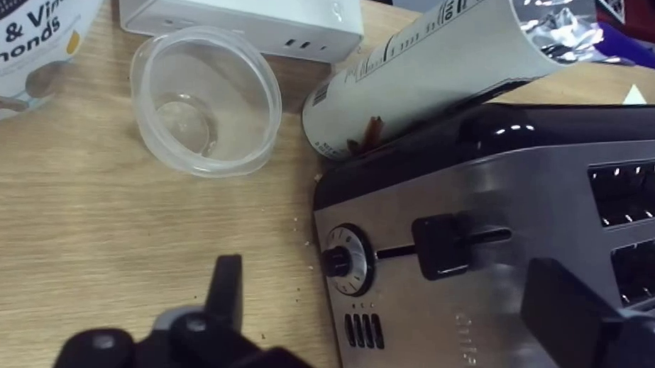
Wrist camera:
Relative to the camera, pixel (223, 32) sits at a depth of 331 millimetres.
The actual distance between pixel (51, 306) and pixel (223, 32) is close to 197 millimetres.
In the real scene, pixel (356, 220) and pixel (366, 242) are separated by 18 millimetres, point to point.
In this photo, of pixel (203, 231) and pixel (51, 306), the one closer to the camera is pixel (51, 306).
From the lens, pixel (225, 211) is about 368 millimetres away.
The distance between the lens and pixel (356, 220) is 352 millimetres.
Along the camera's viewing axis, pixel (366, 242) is 343 millimetres out.
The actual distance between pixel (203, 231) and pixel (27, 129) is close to 126 millimetres.
